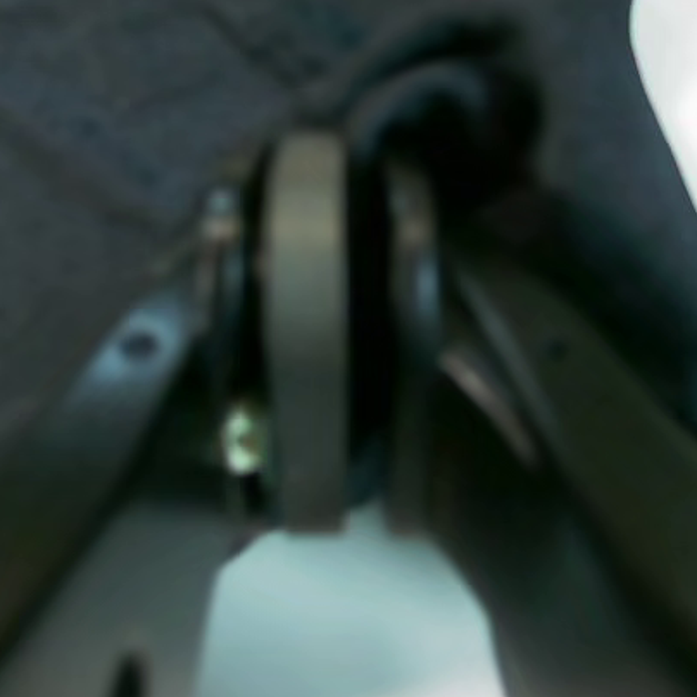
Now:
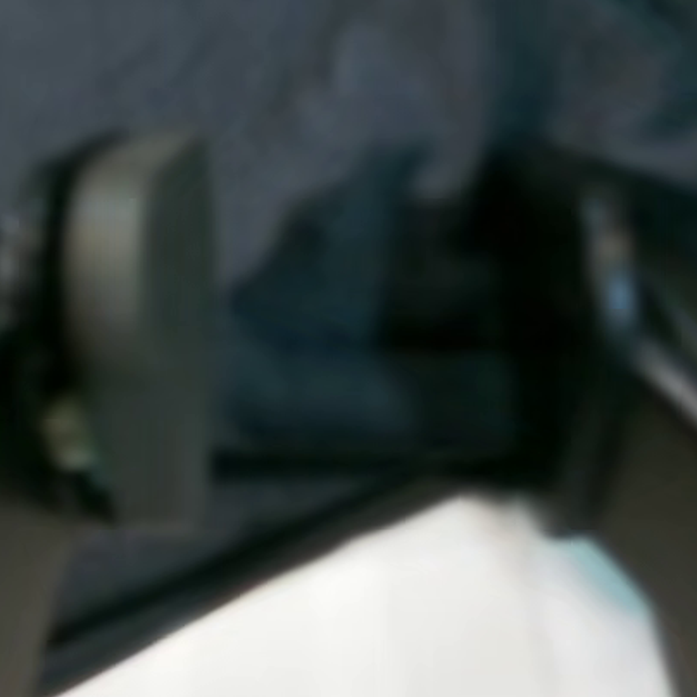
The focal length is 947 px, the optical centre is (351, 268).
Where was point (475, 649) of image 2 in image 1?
out of view
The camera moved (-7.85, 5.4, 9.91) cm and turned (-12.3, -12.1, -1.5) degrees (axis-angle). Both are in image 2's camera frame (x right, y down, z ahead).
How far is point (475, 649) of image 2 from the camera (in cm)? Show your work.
Same point in image 1: out of view, so can't triangulate
Depth by eye ≈ 13.7 cm
